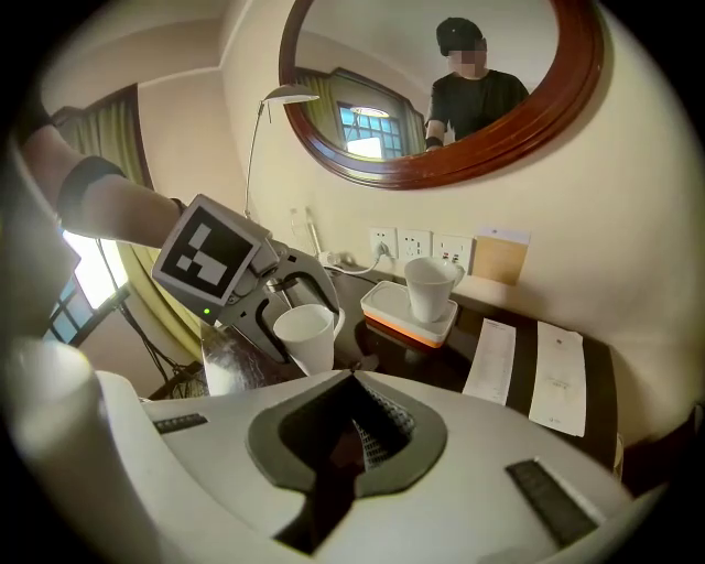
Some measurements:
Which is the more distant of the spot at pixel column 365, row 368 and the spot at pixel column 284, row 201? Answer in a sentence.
The farther one is the spot at pixel column 284, row 201.
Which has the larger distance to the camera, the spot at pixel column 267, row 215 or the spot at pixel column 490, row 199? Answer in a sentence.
The spot at pixel column 267, row 215 sits farther back.
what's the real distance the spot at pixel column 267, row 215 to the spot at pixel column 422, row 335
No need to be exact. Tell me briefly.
Straight line: 109 cm.
